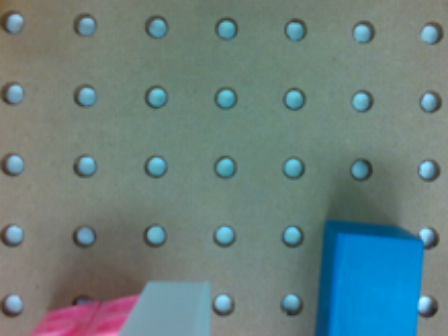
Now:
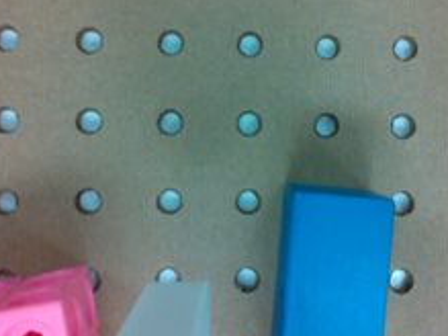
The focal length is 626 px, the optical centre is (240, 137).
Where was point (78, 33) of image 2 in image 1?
[147, 91]
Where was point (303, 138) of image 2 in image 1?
[341, 180]
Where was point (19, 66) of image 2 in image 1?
[96, 119]
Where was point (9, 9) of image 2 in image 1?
[88, 70]
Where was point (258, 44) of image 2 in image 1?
[302, 98]
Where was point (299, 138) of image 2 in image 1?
[337, 180]
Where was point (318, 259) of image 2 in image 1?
[358, 291]
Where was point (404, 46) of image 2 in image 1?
[429, 99]
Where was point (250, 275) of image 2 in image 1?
[294, 300]
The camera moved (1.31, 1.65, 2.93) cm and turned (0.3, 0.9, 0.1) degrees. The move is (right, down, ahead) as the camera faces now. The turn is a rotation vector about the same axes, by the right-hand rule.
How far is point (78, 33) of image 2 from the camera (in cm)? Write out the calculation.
Same point in image 1: (147, 91)
Lens distortion: small
With the camera's turn undone = (147, 91) rotated by (-0.3, -0.9, -0.1) degrees = (137, 94)
Shift in y = 94 − 33 = 61 px
Pixels from centre = 94 − 137 = -43 px
Depth = (focal length × move down − pixels from centre × move ahead) / shift = (626 × 1.65 − (-43) × 2.93) / 61 = (1032.9 − (-125.99)) / 61 = 1158.89 / 61 = 19.0 cm
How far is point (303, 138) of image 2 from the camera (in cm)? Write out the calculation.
Same point in image 1: (341, 180)
Lens distortion: small
With the camera's turn undone = (341, 180) rotated by (-0.3, -0.9, -0.1) degrees = (331, 183)
Shift in y = 183 − 138 = 45 px
Pixels from centre = 183 − 137 = 46 px
Depth = (focal length × move down − pixels from centre × move ahead) / shift = (626 × 1.65 − 46 × 2.93) / 45 = (1032.9 − 134.78) / 45 = 898.12 / 45 = 20.0 cm
